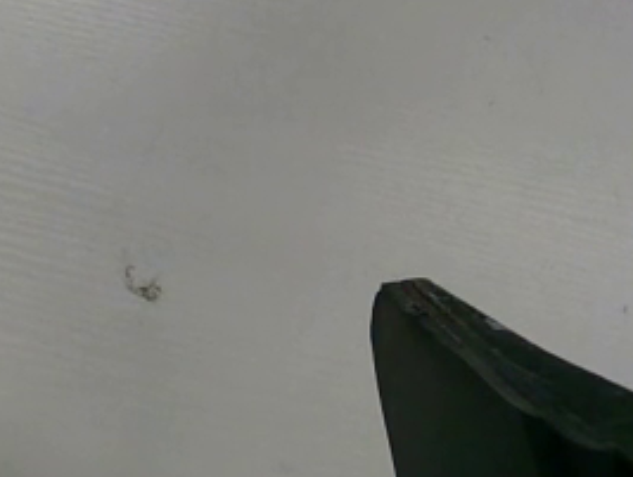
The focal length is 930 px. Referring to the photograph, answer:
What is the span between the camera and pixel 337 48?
365 millimetres

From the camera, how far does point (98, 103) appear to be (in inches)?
13.40

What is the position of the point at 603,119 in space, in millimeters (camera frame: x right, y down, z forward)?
(114, -49, 396)

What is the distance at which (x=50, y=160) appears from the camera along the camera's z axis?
33.7cm

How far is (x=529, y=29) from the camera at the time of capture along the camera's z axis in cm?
38.6

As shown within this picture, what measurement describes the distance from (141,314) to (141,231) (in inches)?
1.24

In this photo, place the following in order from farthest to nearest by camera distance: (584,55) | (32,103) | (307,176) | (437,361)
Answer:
(584,55) > (307,176) > (32,103) > (437,361)

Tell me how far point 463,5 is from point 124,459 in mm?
221

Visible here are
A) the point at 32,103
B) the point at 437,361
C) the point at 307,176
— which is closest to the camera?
the point at 437,361

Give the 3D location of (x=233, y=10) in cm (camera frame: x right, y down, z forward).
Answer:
(-3.2, -8.8, 35.3)

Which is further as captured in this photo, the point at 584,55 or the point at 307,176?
the point at 584,55

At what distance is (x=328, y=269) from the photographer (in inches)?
14.44

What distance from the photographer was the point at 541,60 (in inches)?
15.26

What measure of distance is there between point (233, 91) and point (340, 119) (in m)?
0.04

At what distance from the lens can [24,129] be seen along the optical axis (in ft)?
1.09

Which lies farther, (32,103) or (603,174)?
(603,174)

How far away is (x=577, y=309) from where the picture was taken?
1.296 ft

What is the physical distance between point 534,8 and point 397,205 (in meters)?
0.10

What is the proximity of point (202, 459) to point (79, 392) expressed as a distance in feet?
0.18

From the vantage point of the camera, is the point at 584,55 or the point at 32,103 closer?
the point at 32,103

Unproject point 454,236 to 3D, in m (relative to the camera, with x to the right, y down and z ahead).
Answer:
(0.053, -0.001, 0.380)

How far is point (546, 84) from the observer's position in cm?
38.8

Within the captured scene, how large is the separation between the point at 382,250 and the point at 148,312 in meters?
0.10
